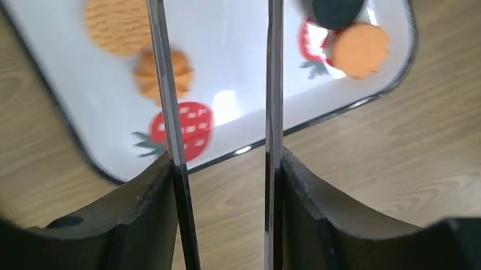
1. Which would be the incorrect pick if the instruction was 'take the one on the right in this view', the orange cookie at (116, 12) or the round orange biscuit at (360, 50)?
the orange cookie
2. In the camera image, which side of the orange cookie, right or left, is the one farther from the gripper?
left
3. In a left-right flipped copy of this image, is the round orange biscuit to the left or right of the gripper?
left
